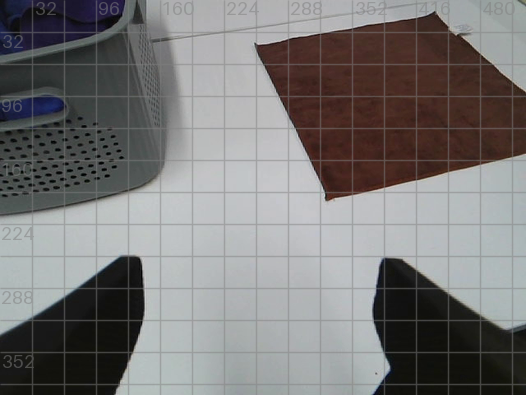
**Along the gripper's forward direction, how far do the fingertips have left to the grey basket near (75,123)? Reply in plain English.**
About 11 inches.

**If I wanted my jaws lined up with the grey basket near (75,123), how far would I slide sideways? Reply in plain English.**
That's 7 inches to the left.

